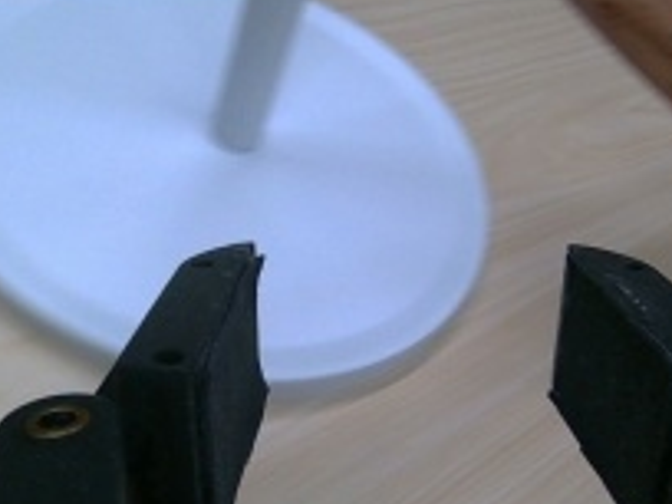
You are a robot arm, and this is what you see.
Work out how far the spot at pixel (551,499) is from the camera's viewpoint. 22.8 cm
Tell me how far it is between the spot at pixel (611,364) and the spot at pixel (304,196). 18.3 cm
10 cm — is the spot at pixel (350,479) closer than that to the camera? no
